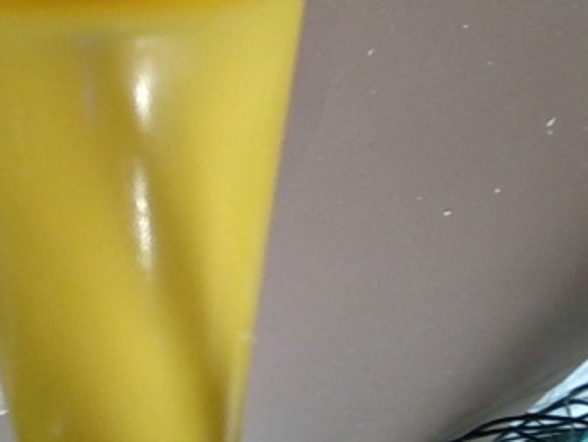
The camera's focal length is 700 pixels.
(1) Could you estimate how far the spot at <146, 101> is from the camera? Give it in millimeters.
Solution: Estimated at 66 millimeters.
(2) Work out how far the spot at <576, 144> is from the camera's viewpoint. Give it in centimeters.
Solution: Approximately 32.8 centimeters.
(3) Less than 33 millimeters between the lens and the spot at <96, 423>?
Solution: no
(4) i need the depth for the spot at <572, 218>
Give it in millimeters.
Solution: About 386 millimeters from the camera.
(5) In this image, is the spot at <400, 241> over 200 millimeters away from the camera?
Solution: yes
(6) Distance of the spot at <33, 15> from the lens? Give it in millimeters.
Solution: That's 59 millimeters.
